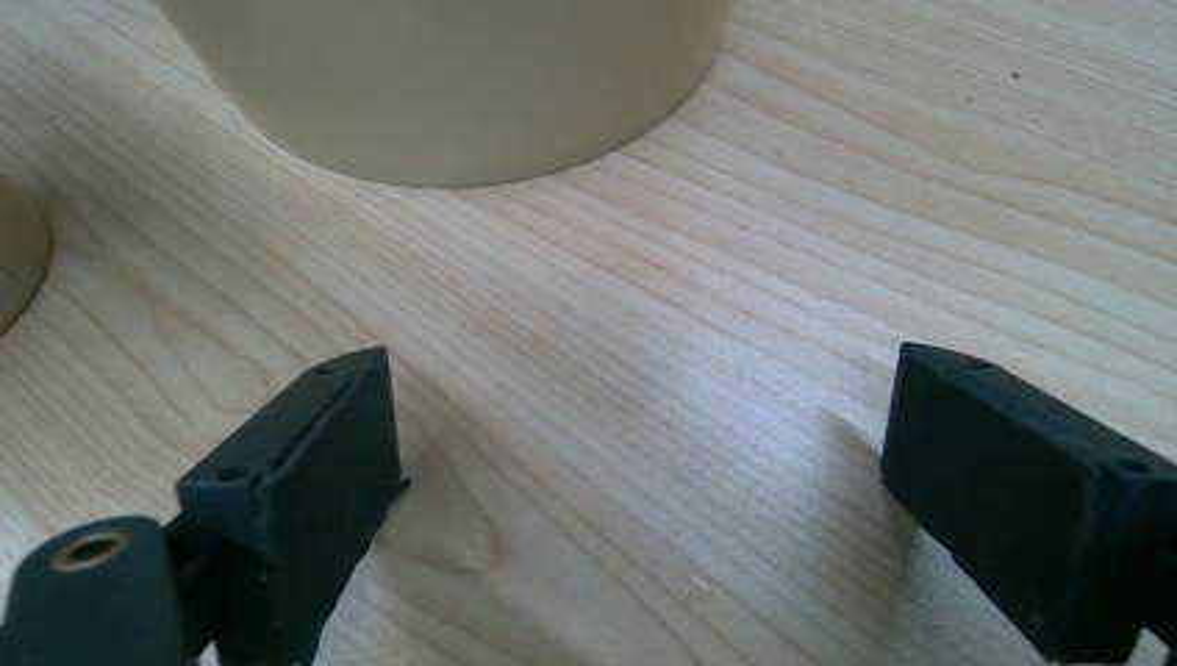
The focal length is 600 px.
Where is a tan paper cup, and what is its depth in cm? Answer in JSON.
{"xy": [409, 90], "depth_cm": 10.7}
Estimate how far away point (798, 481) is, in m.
0.101
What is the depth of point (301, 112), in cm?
11.9
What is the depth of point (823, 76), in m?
0.148
